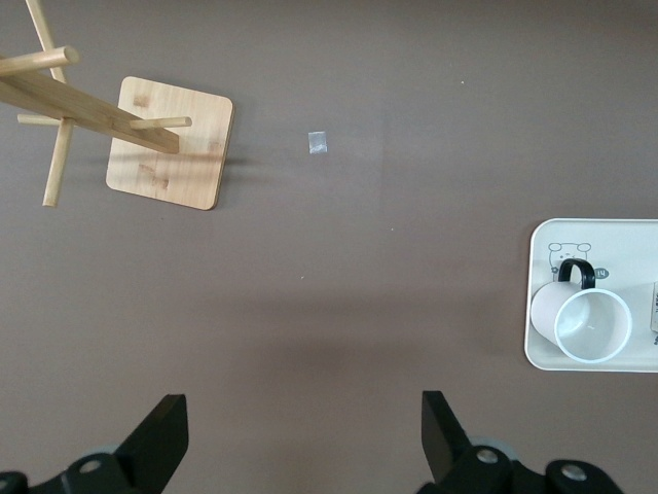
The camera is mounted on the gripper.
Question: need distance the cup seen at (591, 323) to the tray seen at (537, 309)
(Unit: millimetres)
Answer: 90

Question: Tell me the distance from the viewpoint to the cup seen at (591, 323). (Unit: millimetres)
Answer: 570

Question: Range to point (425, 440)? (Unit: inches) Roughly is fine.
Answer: 6

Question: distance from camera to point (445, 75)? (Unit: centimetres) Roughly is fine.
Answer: 55

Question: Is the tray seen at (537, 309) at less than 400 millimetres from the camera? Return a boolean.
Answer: False

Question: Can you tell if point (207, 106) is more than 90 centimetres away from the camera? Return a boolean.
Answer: False

